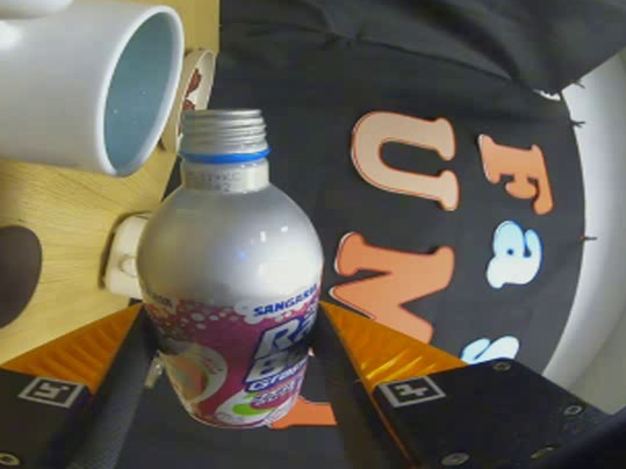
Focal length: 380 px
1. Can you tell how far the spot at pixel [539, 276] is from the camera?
Roughly 38.1 inches
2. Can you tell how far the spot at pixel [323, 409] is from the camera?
Roughly 31.3 inches
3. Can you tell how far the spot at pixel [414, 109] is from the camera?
Roughly 35.8 inches
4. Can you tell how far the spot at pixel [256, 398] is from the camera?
Roughly 5.4 inches
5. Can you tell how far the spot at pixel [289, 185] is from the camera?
Roughly 33.1 inches
